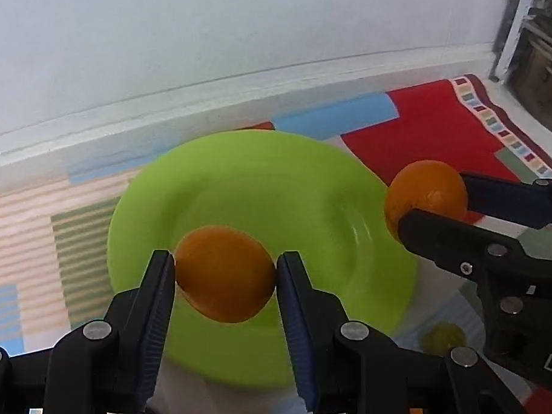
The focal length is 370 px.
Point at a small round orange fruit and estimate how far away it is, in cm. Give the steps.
Position in the image: (224, 270)
Endpoints: (180, 240), (265, 304)
Size in pixels = sqrt((265 - 180)^2 + (304 - 240)^2) = 106 px
True size: about 3.5 cm
Depth = focal length * true size / size in pixels = 370 * 3.5 / 106 = 12.2 cm
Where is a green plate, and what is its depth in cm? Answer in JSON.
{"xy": [291, 191], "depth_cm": 29.5}
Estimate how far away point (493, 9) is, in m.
0.41
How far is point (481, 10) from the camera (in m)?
0.40
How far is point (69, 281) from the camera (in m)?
0.24
